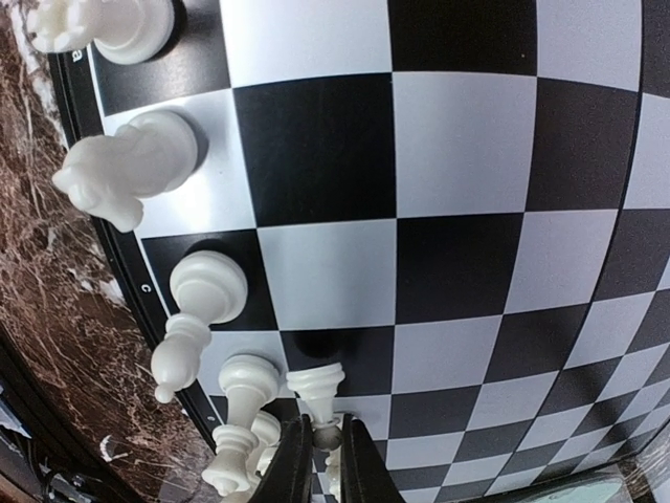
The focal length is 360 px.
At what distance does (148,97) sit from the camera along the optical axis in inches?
2.56

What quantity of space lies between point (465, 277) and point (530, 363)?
0.05 m

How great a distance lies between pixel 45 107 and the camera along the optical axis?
0.261 ft

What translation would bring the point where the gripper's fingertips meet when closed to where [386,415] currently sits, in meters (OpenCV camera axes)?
(0.021, 0.006, 0.023)

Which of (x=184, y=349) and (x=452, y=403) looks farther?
(x=452, y=403)

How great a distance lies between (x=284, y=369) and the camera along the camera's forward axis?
10.5 centimetres

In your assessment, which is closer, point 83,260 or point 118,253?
point 118,253

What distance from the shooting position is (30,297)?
11.9cm

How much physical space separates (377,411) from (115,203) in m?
0.10

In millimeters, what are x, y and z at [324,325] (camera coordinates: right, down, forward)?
(0, 19, 95)

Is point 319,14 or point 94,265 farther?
point 94,265

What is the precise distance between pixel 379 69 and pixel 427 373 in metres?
0.09

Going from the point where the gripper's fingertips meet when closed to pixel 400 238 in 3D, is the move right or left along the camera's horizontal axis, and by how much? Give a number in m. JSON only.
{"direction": "right", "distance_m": 0.017}

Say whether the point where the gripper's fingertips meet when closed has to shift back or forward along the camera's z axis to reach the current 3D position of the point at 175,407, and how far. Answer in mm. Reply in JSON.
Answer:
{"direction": "forward", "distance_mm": 57}

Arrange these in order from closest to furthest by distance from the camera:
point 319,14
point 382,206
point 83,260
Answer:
point 319,14, point 382,206, point 83,260

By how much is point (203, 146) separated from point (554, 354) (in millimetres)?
122

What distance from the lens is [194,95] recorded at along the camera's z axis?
2.56 inches

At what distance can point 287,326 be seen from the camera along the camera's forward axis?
96 mm

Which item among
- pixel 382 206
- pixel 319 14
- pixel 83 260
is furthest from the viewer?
pixel 83 260

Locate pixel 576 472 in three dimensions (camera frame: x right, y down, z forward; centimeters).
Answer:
(16.6, 14.5, 16.6)

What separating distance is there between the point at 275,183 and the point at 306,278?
0.03 metres

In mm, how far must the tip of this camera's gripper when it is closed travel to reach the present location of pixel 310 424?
9

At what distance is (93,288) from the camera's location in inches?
4.50

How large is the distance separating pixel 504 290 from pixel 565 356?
0.153 feet

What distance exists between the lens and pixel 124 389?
14.7cm

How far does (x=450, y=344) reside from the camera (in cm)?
9.8

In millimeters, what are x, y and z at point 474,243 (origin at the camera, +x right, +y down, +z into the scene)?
(36, -2, 81)
